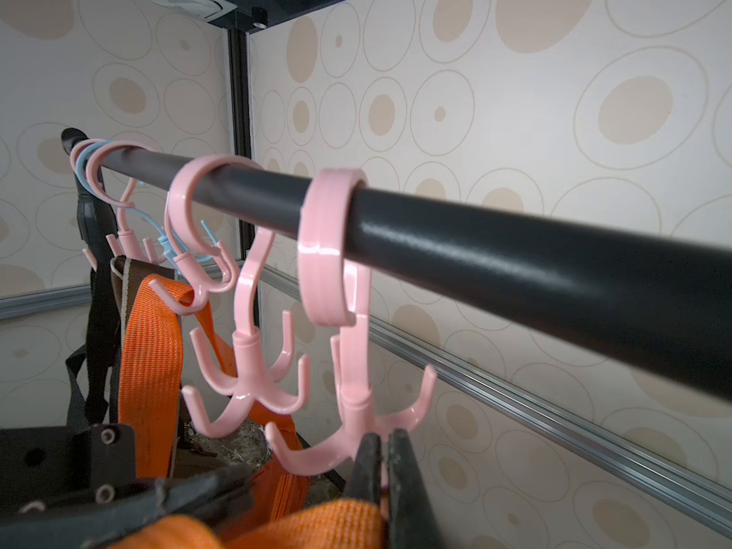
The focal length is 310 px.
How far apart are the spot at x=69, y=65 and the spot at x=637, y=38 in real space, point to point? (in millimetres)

831

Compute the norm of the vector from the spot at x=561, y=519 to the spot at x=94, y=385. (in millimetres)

592

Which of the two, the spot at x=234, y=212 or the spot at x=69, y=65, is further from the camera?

spot at x=69, y=65

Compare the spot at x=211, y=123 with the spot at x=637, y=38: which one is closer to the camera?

spot at x=637, y=38

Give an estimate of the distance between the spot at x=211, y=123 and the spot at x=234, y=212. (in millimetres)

774

